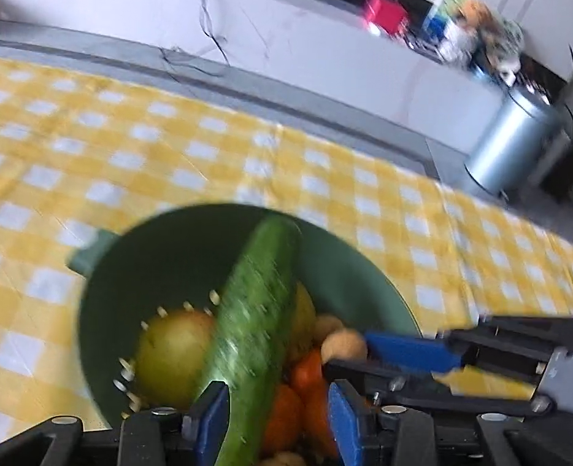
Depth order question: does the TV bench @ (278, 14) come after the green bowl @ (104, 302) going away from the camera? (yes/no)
Yes

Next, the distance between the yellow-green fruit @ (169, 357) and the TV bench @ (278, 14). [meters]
1.541

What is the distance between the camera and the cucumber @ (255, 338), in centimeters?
21.1

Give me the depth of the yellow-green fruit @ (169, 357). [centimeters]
23.0

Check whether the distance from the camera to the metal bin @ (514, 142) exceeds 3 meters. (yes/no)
No

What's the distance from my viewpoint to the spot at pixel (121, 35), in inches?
61.1

